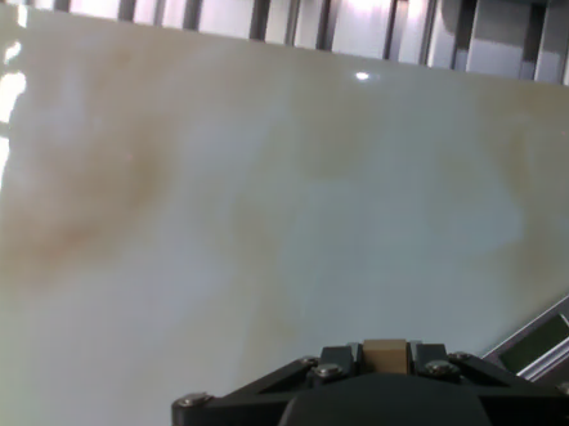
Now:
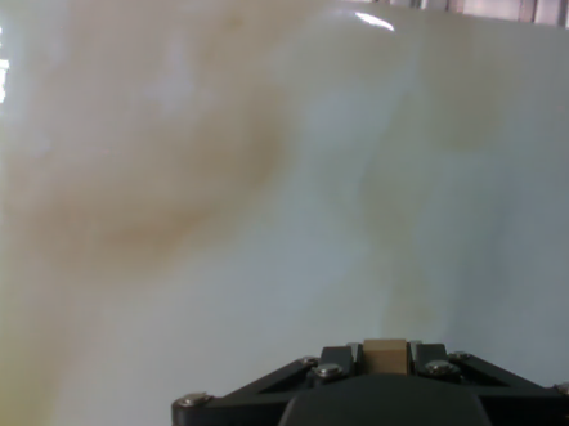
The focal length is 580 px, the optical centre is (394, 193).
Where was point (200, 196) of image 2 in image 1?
[91, 213]
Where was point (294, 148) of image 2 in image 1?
[175, 172]
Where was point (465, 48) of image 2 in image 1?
[332, 84]
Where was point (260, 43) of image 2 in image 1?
[147, 76]
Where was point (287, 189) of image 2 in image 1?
[168, 209]
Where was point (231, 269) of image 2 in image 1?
[116, 280]
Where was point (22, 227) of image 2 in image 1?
out of view
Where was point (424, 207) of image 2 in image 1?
[291, 229]
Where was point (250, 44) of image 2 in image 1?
[138, 77]
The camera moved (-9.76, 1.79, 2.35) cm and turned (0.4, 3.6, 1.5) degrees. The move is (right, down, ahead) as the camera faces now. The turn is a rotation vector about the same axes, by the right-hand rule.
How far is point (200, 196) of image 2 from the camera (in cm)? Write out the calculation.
Same point in image 1: (91, 213)
Lens distortion: small
Corrected for the turn = (91, 213) rotated by (-0.4, -3.6, -1.5) degrees = (44, 227)
Disparity in x = 44 − 200 = -156 px
Pixels from centre = 44 − 394 = -350 px
Depth = (focal length × move right − pixels from centre × move ahead) ÷ disparity = (580 × (-9.76) − (-350) × 2.35) ÷ (-156) = (-5660.8 − (-822.5)) ÷ (-156) = -4838.3 ÷ (-156) = 31.0 cm
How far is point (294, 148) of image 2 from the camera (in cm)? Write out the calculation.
Same point in image 1: (175, 172)
Lens distortion: small
Corrected for the turn = (175, 172) rotated by (-0.4, -3.6, -1.5) degrees = (132, 182)
Disparity in x = 132 − 294 = -162 px
Pixels from centre = 132 − 394 = -262 px
Depth = (focal length × move right − pixels from centre × move ahead) ÷ disparity = (580 × (-9.76) − (-262) × 2.35) ÷ (-162) = (-5660.8 − (-615.7)) ÷ (-162) = -5045.1 ÷ (-162) = 31.1 cm
